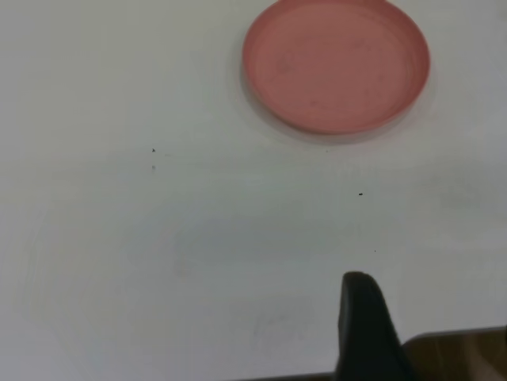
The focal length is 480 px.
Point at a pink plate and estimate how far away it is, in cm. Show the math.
Location: (337, 67)
Edge pixels: (244, 67), (429, 67)
Span in pixels = 429 - 244 = 185 px
Physical span ~ 19.8 cm
Distance = focal length * physical span / span in pixels = 480 * 19.8 / 185 = 51.4 cm
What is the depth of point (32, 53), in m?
0.553
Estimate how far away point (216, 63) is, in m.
0.544
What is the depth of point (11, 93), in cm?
53.0
